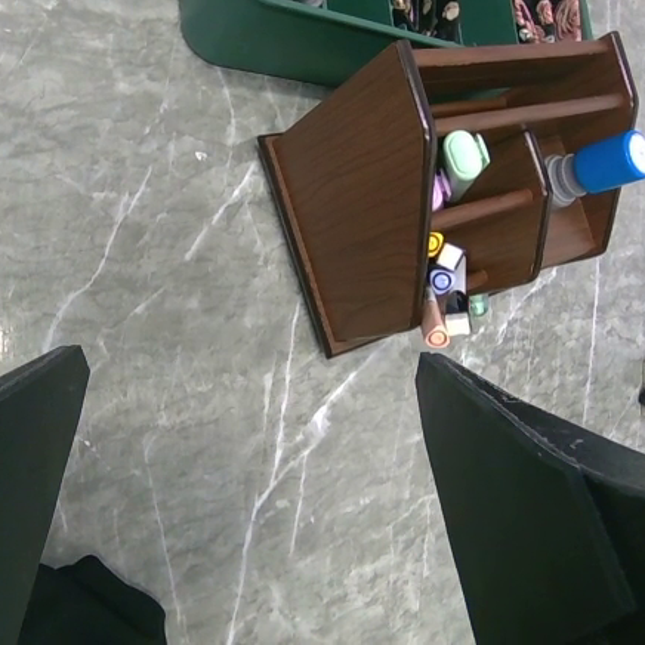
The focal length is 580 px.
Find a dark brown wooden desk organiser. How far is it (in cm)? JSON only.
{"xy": [349, 172], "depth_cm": 30.8}
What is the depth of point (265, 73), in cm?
37.8
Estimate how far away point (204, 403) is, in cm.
33.2
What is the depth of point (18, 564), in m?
0.11
